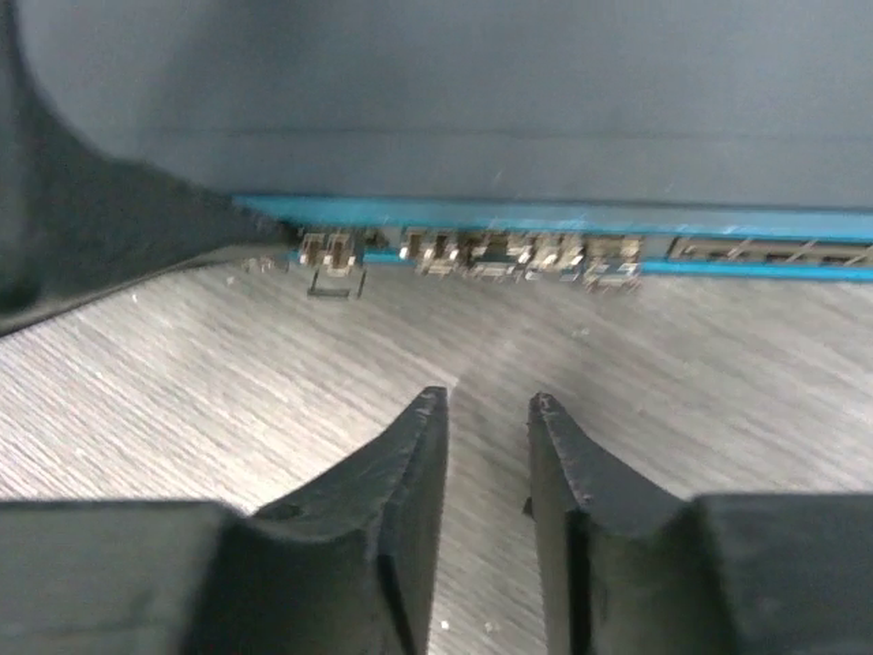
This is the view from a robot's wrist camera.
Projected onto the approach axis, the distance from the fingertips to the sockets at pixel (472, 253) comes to 2.4 centimeters.
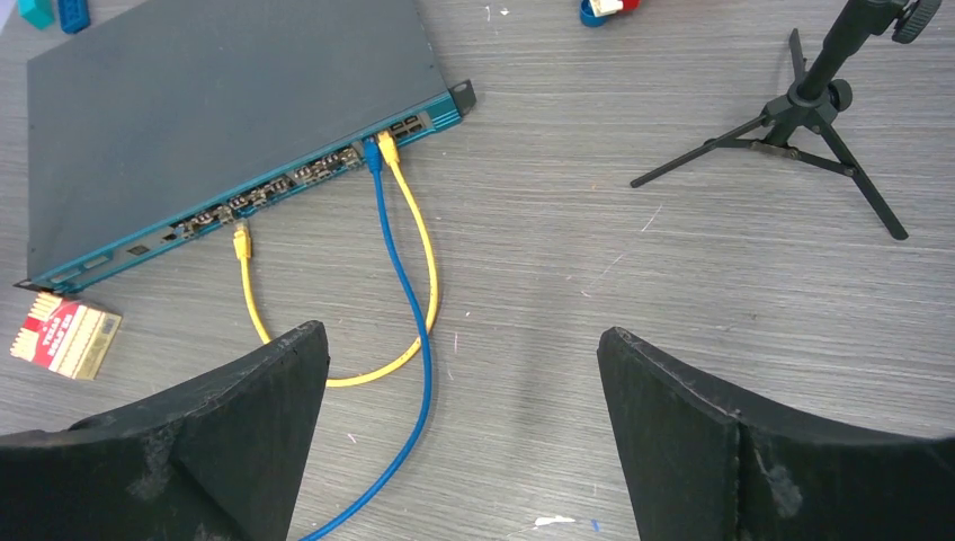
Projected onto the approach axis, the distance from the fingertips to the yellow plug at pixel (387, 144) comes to 27.9 centimeters.
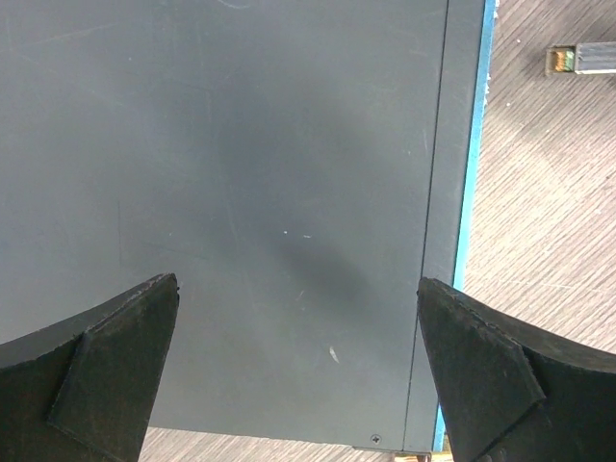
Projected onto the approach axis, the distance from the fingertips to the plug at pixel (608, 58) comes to 10.3 centimeters.
